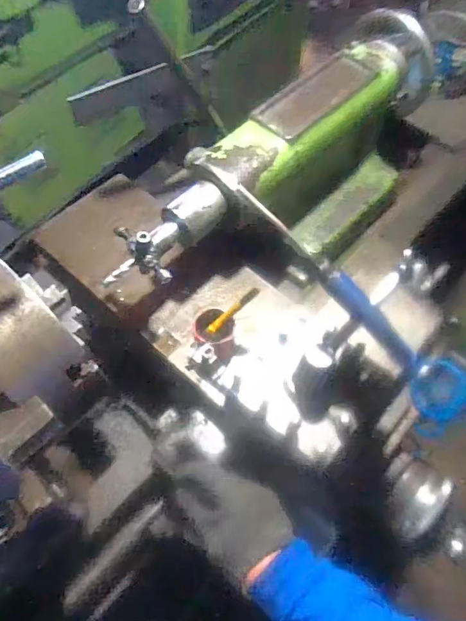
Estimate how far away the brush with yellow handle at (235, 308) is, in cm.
63.7
